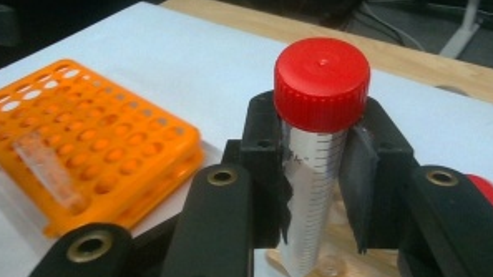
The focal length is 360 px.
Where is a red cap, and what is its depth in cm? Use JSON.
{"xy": [322, 70], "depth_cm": 6.6}
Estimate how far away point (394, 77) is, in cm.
42.3
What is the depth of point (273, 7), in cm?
174.8
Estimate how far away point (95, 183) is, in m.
0.275
